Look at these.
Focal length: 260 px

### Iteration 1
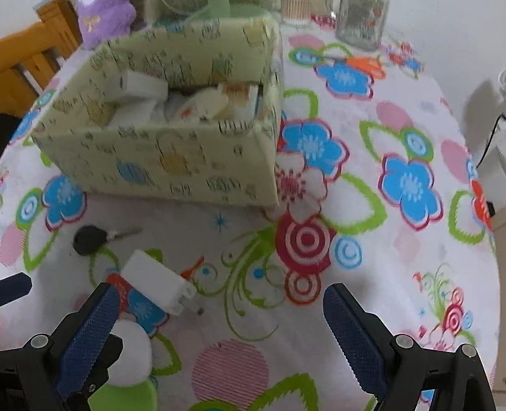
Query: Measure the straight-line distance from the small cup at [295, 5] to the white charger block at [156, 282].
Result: 45.9 cm
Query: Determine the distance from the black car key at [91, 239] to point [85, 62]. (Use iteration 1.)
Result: 18.4 cm
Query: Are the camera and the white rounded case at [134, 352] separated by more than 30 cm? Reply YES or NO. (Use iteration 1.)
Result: NO

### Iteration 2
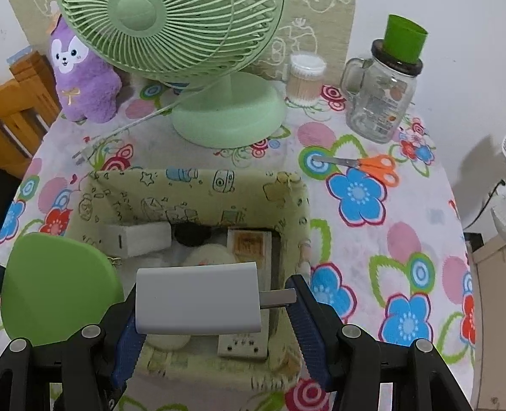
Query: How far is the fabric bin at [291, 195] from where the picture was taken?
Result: 20.5 cm
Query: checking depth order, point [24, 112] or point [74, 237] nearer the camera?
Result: point [74, 237]
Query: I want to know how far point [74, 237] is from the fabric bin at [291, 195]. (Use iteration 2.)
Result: 18.6 cm

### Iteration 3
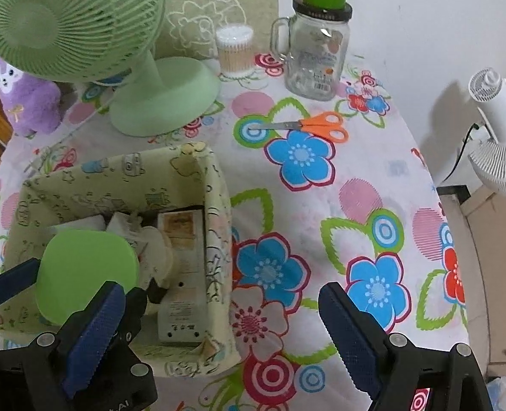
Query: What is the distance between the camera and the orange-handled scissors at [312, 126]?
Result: 32.2 cm
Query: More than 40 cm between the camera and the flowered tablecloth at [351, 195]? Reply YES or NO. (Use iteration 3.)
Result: NO
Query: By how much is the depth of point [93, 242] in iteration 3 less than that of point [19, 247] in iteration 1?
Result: 5.9 cm
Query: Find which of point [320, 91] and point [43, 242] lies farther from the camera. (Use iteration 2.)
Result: point [320, 91]
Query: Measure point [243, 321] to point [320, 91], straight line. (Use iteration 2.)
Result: 38.5 cm
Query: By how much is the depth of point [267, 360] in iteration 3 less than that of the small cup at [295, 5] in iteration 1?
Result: 14.3 cm
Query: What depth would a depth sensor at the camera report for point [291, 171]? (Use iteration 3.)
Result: 29.2 cm
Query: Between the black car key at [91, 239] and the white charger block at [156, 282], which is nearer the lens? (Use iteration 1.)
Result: the white charger block
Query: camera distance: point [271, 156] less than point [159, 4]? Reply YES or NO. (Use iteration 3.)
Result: NO
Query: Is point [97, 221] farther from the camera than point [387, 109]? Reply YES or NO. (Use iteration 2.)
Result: NO
